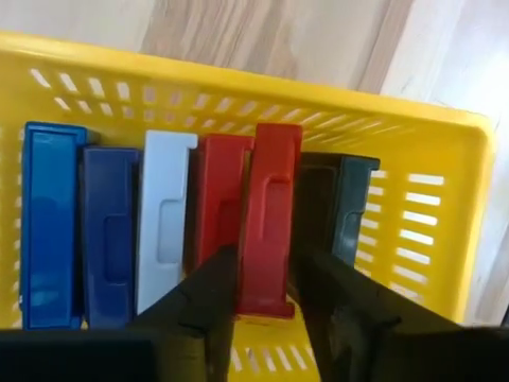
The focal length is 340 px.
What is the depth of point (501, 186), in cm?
18.3
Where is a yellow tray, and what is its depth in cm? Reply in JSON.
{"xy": [448, 202], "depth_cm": 11.3}
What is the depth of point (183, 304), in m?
0.07
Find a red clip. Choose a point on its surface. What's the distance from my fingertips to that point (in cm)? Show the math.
Where the fingertips would meet: pixel (269, 254), depth: about 11.0 cm
Red clip: pixel (267, 218), depth: about 8.8 cm
Ahead = object depth - fingertip depth = 8.8 - 11.0 = -2.2 cm
Right of the fingertips: about -0.2 cm
Down from the fingertips: about -1.3 cm
Distance = sqrt(ahead^2 + right^2 + down^2) = sqrt((-2.2)^2 + (-0.2)^2 + (-1.3)^2) = 2.6 cm
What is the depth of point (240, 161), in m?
0.10
